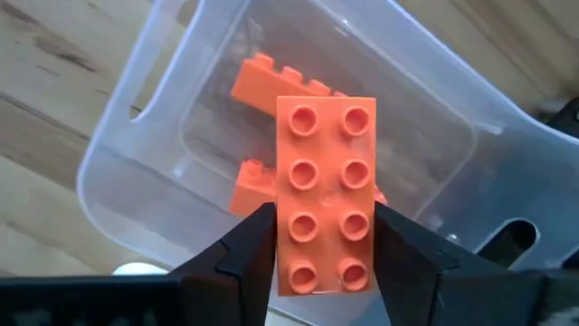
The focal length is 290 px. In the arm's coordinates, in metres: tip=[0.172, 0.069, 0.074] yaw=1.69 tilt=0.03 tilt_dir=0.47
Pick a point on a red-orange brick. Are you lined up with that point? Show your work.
Red-orange brick: pixel (325, 196)
Where the gripper would land: (322, 213)
Offset right in the image ~ -0.001 m
Offset up in the image ~ 0.014 m
Image right, in the arm's axes = (cos(yaw), sin(yaw)) = (cos(1.69), sin(1.69)) = (-0.119, 0.993)
Image up, in the arm's axes = (-sin(yaw), cos(yaw)) = (-0.993, -0.119)
Move = offset right * image right + offset up * image up = -0.001 * (-0.119, 0.993) + 0.014 * (-0.993, -0.119) = (-0.014, -0.003) m
Goal = tip + move = (0.172, 0.069) + (-0.014, -0.003) = (0.158, 0.066) m
Length of the move = sqrt((-0.014)**2 + (-0.003)**2) = 0.014 m
Lined up (within 0.02 m)? 0.014 < 0.02, so yes
